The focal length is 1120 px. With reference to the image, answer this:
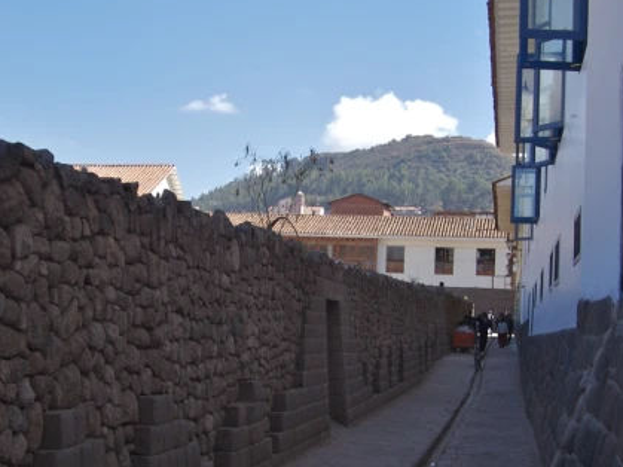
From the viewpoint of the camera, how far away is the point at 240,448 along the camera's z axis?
9.64 meters

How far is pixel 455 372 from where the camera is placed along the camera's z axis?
2931 cm

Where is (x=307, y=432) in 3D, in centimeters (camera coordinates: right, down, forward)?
(-5, 220, 1237)

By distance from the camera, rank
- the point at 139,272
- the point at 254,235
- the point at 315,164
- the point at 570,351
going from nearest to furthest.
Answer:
the point at 139,272
the point at 570,351
the point at 254,235
the point at 315,164

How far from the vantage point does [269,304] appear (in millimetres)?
11347

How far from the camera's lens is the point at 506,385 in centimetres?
2424

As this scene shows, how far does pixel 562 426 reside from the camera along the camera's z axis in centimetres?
846

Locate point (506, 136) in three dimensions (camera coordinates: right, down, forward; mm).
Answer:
(4955, -2472, 28990)

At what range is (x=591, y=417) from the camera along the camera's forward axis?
18.9 ft

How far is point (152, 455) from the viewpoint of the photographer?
7.48 metres

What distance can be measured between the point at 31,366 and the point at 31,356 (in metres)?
0.06

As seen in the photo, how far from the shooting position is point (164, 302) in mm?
7987

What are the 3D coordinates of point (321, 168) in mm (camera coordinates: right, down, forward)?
(290, -1832, 32045)

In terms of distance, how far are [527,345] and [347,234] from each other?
40534mm

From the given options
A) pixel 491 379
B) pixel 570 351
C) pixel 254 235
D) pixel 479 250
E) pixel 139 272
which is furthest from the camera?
pixel 479 250

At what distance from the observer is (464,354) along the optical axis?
128 feet

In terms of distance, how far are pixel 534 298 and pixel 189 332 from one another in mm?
16696

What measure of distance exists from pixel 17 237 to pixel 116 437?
6.41 feet

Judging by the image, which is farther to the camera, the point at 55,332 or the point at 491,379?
the point at 491,379

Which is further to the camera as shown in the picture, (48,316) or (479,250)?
(479,250)

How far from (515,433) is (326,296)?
3.64m

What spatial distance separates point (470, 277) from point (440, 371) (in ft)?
113

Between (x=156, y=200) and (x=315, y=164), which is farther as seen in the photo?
(x=315, y=164)
